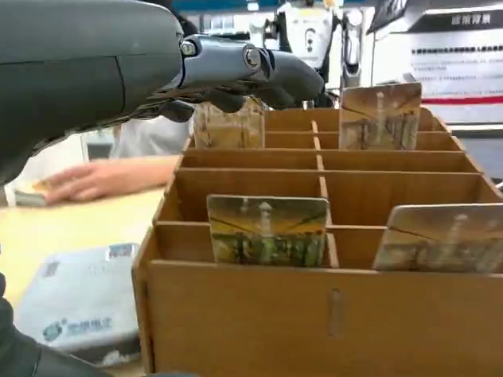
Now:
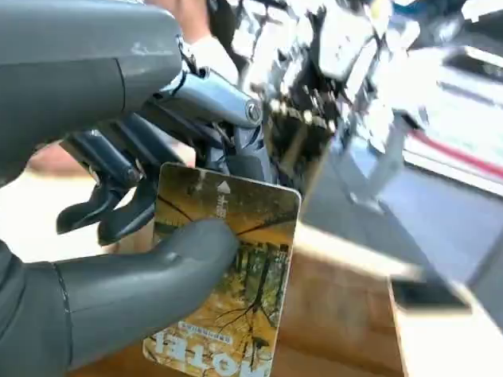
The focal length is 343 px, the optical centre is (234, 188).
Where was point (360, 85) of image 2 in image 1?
[340, 67]
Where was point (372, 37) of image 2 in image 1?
[337, 23]
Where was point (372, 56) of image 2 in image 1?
[341, 39]
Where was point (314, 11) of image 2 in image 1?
[274, 18]
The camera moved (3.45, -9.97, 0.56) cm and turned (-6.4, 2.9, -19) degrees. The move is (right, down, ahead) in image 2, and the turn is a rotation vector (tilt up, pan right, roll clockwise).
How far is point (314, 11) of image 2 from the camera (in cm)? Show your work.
Same point in image 1: (274, 18)
Lens distortion: small
Corrected for the turn = (274, 18) rotated by (6.4, -2.9, 19) degrees = (321, -9)
Parallax in y = -9 − 11 = -20 px
Pixels from centre = -9 − 188 = -197 px
Depth = (focal length × move down − pixels from centre × move ahead) / parallax = (343 × (-9.97) − (-197) × 0.56) / (-20) = (-3419.71 − (-110.32)) / (-20) = -3309.39 / (-20) = 165.5 cm
